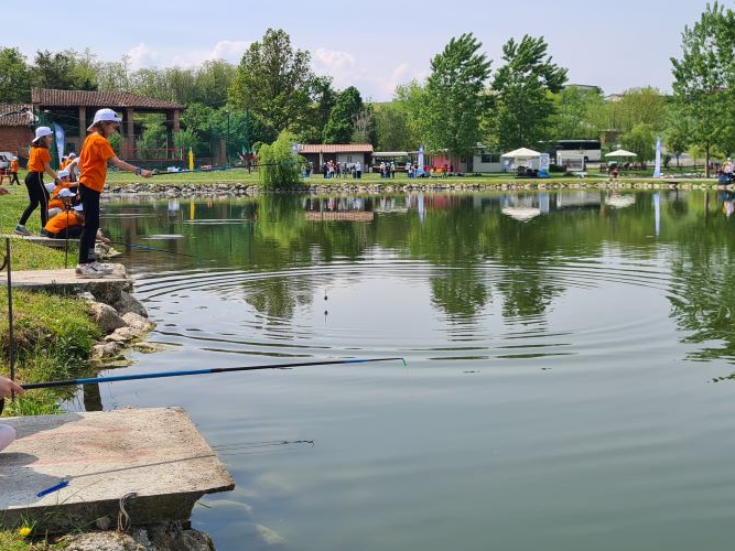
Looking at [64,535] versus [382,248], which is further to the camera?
[382,248]

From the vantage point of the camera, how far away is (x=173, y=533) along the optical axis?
199 inches

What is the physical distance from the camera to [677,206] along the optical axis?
35.4 m

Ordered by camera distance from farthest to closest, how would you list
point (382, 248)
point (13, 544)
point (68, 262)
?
1. point (382, 248)
2. point (68, 262)
3. point (13, 544)

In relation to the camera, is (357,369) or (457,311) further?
(457,311)

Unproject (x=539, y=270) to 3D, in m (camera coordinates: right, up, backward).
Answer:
(2.69, 0.08, -16.34)

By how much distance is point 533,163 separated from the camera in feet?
251

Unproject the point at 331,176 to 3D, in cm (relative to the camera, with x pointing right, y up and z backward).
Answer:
(-247, 672, -7086)

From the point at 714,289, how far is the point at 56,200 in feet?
33.6

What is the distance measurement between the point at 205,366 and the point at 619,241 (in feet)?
45.5

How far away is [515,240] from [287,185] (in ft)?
95.2

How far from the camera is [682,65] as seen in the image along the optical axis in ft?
216

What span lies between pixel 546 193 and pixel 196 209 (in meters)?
20.2

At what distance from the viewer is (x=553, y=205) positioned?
124ft

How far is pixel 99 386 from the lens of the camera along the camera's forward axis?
29.7 ft

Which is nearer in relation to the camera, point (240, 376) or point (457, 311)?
point (240, 376)

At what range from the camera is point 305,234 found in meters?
24.4

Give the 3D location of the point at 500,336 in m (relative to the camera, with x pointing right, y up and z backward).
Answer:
(1.39, -0.64, -10.89)

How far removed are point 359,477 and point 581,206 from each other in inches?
1222

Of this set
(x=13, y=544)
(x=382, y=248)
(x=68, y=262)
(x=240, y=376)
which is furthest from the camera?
(x=382, y=248)

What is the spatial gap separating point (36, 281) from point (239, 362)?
297 cm

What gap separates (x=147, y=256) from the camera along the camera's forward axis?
62.7 feet

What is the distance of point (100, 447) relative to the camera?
5434 mm
